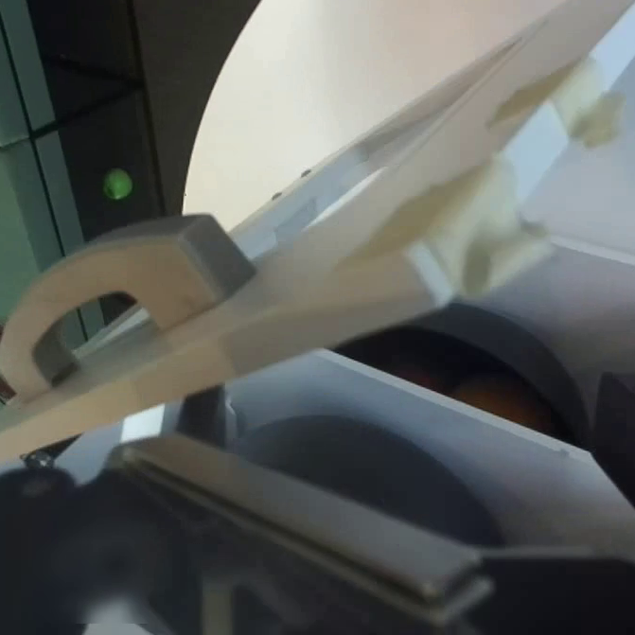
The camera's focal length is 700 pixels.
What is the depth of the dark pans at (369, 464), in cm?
30.0
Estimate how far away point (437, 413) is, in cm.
29.6
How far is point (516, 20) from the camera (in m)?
0.40
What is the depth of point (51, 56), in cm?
179.2
